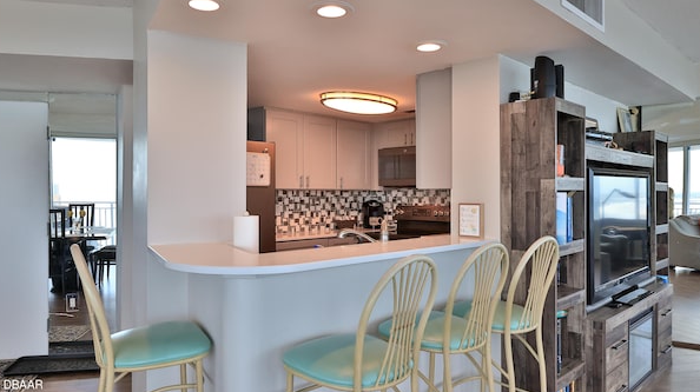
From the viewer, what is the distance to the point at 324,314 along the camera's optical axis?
211cm

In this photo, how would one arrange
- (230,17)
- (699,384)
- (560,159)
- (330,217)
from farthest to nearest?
(330,217), (699,384), (560,159), (230,17)

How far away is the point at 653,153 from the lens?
12.2 ft

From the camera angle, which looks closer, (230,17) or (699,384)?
(230,17)

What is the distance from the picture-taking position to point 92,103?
3947 mm

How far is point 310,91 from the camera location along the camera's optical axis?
12.3 feet

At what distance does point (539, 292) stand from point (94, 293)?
1907 millimetres

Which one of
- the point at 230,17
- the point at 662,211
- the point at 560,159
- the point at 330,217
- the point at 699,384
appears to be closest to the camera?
the point at 230,17

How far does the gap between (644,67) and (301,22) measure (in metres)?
2.44

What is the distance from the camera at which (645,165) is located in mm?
3579

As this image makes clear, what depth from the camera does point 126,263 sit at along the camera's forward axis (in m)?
3.47

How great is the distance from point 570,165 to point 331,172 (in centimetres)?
270

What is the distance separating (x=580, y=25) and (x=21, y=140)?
13.8ft

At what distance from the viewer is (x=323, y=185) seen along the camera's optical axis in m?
4.94

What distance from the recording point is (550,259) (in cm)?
227

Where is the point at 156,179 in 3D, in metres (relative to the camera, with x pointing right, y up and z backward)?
(-0.94, 0.08, -2.22)

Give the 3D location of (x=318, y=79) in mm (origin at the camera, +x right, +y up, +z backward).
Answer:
(-228, 846, -3351)

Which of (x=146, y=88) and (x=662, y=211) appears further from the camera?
(x=662, y=211)

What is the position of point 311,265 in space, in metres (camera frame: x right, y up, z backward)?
(-0.14, -0.25, -1.69)

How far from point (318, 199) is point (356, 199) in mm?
586

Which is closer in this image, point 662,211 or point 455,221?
point 455,221

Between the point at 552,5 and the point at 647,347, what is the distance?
8.76 ft

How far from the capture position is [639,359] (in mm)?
3280
